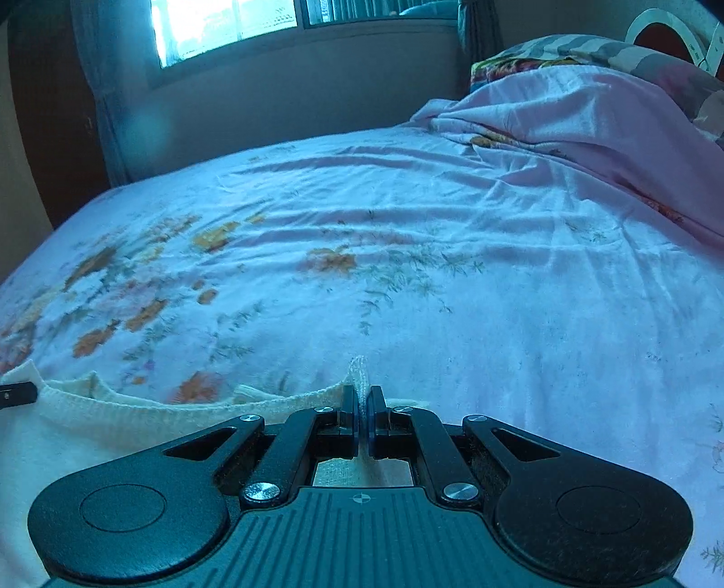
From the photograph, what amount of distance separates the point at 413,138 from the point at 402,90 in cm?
91.7

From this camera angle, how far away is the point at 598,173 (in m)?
0.37

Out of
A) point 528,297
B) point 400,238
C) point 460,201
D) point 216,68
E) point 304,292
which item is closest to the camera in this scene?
point 528,297

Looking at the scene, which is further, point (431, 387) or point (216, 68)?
point (216, 68)

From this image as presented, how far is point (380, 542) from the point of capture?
4.4 cm

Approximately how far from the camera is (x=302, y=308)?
26.6cm

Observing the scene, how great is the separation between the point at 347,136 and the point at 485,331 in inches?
29.05

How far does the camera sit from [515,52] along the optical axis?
1.969 ft

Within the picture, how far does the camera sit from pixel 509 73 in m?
0.53

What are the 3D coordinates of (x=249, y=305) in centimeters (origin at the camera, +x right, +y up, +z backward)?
(-9.6, 0.6, -28.3)

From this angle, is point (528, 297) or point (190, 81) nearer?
point (528, 297)

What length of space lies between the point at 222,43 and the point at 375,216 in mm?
1791

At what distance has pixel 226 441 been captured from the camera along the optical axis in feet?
0.24

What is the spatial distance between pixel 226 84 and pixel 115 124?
651mm

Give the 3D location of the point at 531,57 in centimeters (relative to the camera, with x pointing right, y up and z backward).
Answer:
(39.8, 59.3, -54.1)

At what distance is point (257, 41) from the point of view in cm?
118.7

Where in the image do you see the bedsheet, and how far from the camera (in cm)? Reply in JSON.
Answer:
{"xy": [453, 272], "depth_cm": 27.7}

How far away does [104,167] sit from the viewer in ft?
4.66
